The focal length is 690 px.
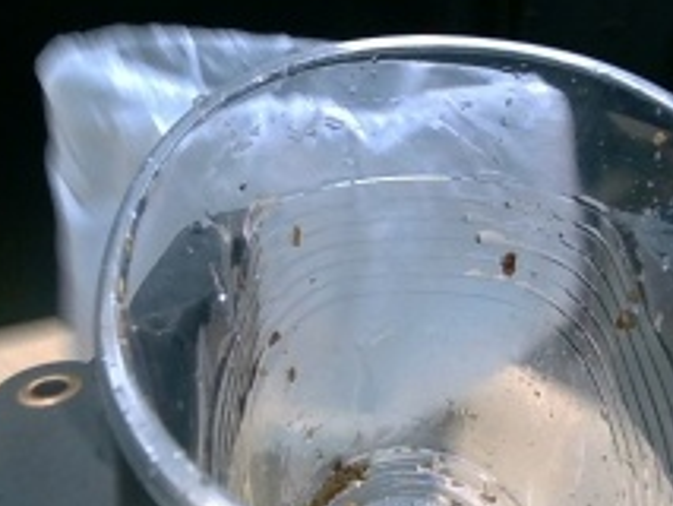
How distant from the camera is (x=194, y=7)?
1.297 m

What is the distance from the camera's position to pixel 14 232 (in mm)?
1248

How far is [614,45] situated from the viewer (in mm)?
1559

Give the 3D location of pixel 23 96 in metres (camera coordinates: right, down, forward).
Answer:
(-0.531, -0.268, 1.175)

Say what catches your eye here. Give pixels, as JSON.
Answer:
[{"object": "cup", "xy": [582, 229]}]

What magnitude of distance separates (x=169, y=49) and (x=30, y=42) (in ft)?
2.890

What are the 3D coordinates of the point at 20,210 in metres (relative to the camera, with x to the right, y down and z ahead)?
(-0.561, -0.078, 1.243)

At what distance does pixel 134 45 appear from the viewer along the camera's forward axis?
38.8 cm

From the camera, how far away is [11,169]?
3.965ft

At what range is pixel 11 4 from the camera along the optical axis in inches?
43.59

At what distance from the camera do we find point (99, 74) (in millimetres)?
263

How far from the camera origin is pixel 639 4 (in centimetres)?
150.5

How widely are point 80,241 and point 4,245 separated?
3.582ft

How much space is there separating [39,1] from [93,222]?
1034 mm
